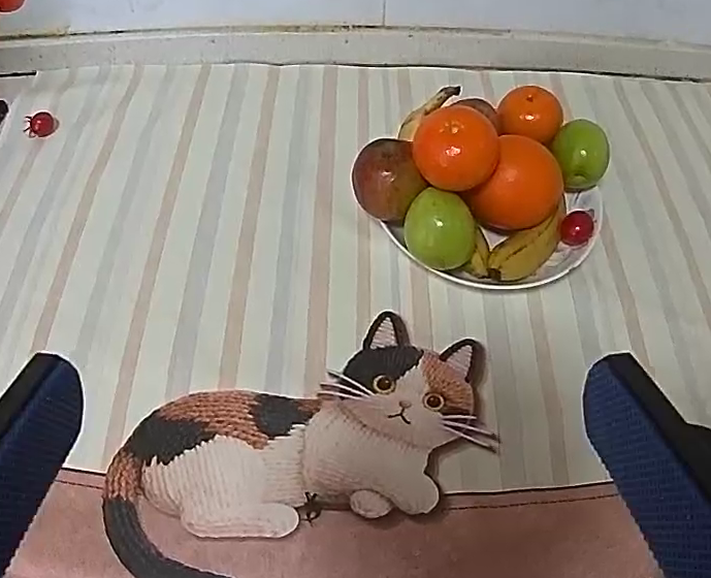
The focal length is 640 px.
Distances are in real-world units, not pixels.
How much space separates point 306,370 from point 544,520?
207 mm

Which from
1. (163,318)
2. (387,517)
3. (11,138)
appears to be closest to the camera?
(387,517)

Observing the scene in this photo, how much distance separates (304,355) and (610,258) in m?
0.28

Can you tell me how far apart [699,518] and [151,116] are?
64.9 cm

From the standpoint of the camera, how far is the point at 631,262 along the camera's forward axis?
53.9cm

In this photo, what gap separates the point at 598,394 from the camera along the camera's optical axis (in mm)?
114

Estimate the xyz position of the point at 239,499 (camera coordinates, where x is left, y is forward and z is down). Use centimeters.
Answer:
(7.7, 41.5, 14.7)

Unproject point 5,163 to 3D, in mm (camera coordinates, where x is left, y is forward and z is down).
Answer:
(368, 583, -119)

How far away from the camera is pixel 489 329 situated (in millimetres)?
498

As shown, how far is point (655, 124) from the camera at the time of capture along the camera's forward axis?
647 millimetres

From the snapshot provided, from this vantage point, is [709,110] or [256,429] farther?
[709,110]

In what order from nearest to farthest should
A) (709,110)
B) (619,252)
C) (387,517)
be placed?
(387,517) → (619,252) → (709,110)

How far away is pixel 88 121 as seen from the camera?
0.62m

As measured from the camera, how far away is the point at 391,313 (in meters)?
0.51

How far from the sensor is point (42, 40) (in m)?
0.64

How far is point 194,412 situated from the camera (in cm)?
45.1

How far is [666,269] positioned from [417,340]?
24.6 cm

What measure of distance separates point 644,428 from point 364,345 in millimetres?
396

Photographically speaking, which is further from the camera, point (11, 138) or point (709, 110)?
point (709, 110)

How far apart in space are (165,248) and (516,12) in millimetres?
457

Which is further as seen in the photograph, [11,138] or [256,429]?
[11,138]

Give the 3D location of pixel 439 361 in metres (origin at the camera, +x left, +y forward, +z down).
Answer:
(-0.064, 0.482, 0.057)

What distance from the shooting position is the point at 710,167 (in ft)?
2.01
